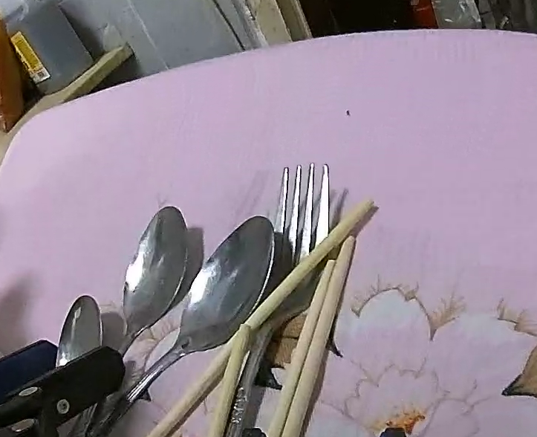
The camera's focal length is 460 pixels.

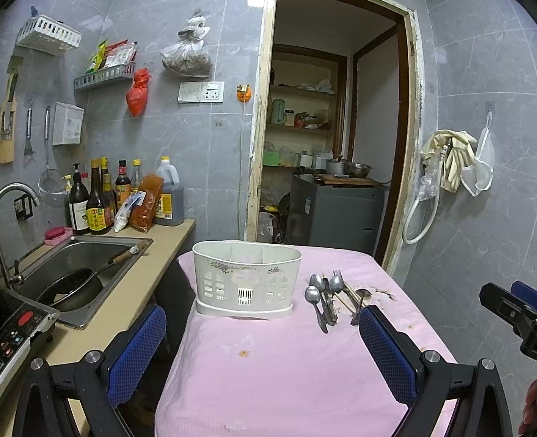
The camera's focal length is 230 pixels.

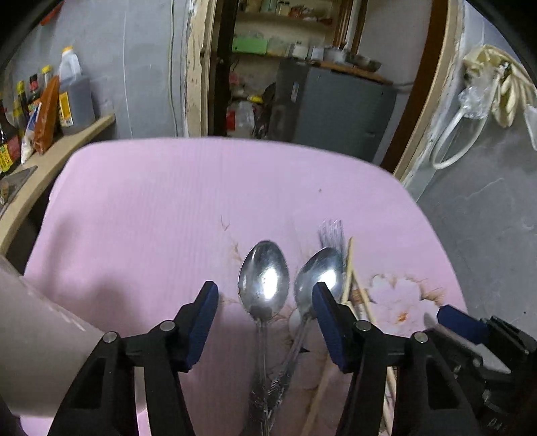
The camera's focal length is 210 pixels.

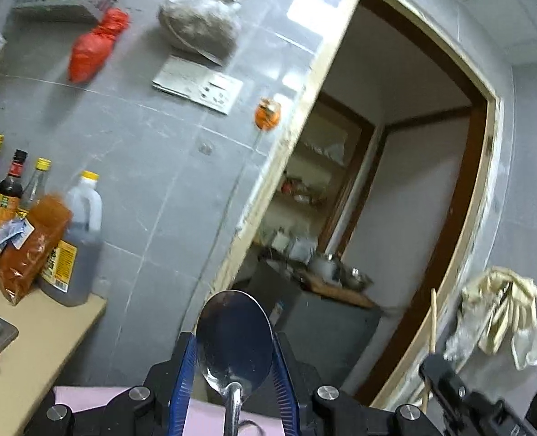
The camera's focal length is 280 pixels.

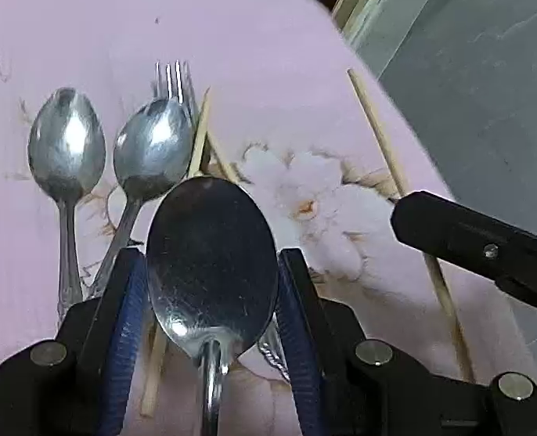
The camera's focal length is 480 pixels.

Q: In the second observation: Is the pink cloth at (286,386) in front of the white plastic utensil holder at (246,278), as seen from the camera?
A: yep
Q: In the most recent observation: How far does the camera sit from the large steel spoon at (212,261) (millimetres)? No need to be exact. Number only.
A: 119
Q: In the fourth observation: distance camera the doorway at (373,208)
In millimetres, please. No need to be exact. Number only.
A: 1723
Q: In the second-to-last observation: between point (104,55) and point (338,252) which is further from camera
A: point (338,252)
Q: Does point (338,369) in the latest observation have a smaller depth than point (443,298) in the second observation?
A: yep
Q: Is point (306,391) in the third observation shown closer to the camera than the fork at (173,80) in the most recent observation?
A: yep
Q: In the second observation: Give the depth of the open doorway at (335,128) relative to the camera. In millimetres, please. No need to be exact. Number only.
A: 2065
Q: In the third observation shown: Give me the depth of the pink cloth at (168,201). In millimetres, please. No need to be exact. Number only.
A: 175
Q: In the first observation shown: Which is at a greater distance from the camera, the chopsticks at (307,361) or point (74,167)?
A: point (74,167)
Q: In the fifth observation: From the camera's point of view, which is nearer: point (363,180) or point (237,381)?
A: point (237,381)
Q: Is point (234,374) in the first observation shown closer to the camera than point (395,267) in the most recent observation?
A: yep
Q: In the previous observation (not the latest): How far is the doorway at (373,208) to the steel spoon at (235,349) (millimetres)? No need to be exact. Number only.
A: 1765
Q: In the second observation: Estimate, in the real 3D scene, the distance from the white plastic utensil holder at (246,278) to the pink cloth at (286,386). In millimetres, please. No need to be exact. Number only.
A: 185
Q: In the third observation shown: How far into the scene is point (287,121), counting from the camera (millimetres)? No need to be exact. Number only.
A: 932
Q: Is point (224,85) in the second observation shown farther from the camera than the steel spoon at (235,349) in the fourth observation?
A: yep
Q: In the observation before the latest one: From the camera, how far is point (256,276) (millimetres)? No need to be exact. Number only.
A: 1455
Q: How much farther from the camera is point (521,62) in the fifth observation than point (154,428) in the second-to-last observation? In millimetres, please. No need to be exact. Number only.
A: 621
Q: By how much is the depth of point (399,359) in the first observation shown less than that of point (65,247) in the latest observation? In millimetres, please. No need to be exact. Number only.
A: 61
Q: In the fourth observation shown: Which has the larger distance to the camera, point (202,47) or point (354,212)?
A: point (354,212)
